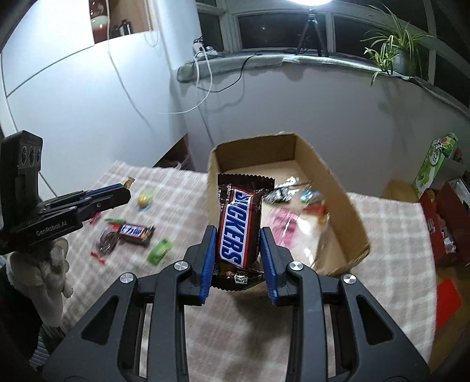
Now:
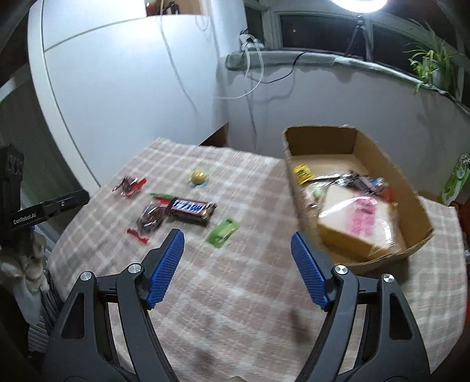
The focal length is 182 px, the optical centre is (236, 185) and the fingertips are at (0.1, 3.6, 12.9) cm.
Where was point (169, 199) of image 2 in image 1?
[119, 224]
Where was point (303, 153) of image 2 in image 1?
[237, 166]
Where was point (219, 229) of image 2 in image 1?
[156, 249]
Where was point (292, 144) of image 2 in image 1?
[223, 160]
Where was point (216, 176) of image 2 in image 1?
[158, 198]
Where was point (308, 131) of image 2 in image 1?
[240, 144]
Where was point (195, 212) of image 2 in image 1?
[136, 235]
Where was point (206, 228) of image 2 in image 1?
[147, 248]
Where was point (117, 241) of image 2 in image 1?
[84, 263]
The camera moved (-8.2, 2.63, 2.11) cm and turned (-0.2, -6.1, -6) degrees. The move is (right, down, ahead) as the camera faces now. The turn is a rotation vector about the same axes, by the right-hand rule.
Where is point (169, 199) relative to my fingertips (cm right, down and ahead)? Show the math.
Same point in image 1: (119, 224)
Lens distortion: too large to triangulate
Estimated depth ≈ 28.4 cm
Right of the camera ≈ -11.1 cm
Down from the camera ≈ 2.3 cm
Offset = (right, down, depth) − fingertips = (-11.1, 2.3, 28.4) − (0.1, 3.6, 12.9) = (-11.2, -1.3, 15.5) cm
Is that point where the fingertips would close? no
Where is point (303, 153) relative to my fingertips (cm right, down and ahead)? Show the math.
Same point in image 1: (237, 166)
Lens distortion: too large to triangulate
Estimated depth ≈ 33.1 cm
Right of the camera ≈ 13.0 cm
Down from the camera ≈ -6.3 cm
Offset = (right, down, depth) − fingertips = (13.0, -6.3, 33.1) − (0.1, 3.6, 12.9) = (12.9, -9.9, 20.2) cm
Is that point where the fingertips would close? no
